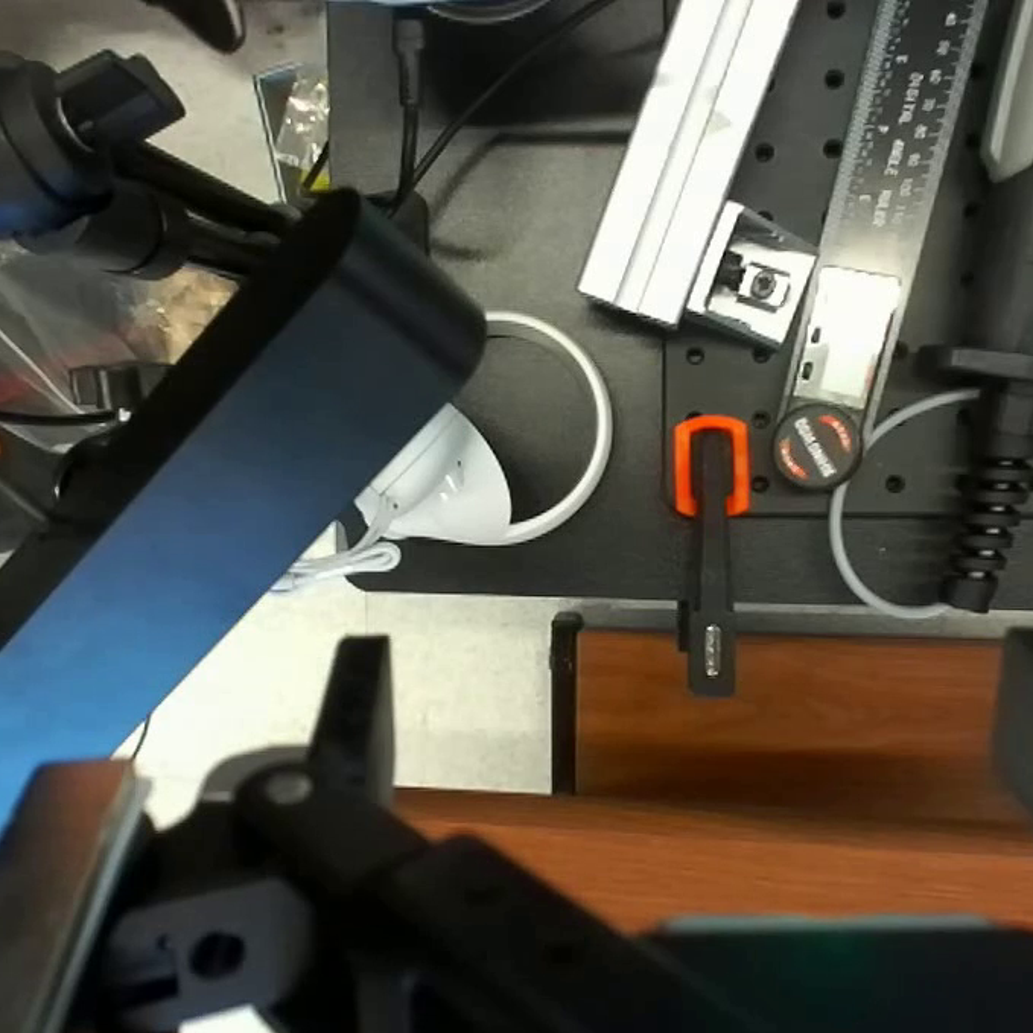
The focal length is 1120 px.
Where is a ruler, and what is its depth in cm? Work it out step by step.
Pixel: (899, 123)
Edge pixels: (832, 193), (928, 218)
Size in pixels = √((928 - 832)² + (218 - 193)²) = 99 px
Real size ≈ 3.6 cm
Distance from the camera = focal length × real size / size in pixels = 1120 × 3.6 / 99 = 40.7 cm
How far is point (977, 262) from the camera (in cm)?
41.2
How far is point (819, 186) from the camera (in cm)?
43.0
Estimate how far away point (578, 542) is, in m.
0.470
